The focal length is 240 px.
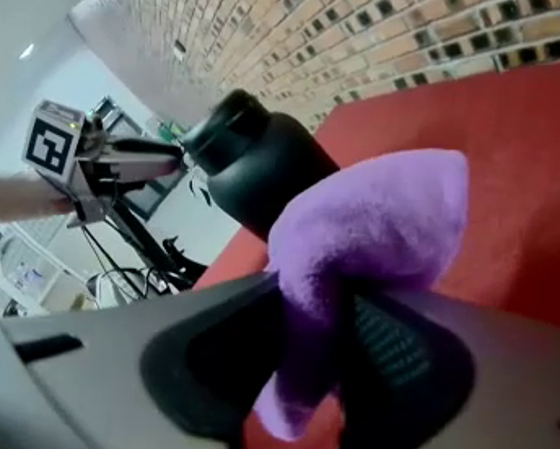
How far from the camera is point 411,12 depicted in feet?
1.254

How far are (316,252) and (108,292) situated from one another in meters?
0.769

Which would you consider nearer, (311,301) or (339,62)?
(311,301)

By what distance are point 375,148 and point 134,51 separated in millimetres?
3189

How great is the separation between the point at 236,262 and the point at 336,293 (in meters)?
0.397

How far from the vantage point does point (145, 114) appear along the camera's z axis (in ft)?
17.431

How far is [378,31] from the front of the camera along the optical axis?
1.613 ft

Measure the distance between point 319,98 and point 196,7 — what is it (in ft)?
2.590

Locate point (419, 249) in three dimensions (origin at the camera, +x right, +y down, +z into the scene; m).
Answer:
(0.061, 0.014, 0.102)

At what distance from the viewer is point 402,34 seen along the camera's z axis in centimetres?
45.6

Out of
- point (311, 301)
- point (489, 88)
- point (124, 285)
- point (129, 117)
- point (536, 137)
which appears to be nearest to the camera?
point (311, 301)

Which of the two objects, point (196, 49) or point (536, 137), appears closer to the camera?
point (536, 137)

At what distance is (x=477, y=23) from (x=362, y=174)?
1.946ft

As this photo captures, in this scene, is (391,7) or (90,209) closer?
(90,209)

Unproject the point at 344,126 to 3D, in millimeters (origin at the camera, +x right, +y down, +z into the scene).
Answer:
(139, -209, 485)

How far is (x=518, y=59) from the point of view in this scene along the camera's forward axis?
12.18 inches

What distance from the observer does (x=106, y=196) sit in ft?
0.996

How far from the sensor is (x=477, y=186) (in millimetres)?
207

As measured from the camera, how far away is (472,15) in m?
0.296

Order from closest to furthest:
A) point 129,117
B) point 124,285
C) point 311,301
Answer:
point 311,301 < point 124,285 < point 129,117

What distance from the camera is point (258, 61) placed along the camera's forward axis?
985mm

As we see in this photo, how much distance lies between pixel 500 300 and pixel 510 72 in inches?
12.40

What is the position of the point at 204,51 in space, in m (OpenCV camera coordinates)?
(-0.502, -1.015, 1.221)
